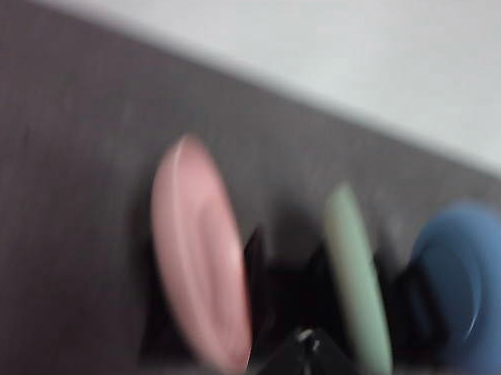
Which sideways direction, as seen in the image, moves the gripper toward the pale green plate at column 345, row 237?
right
Assuming the gripper stays put, which way should the pink plate at column 187, row 252 be moved to align with it? Answer left or right.
right
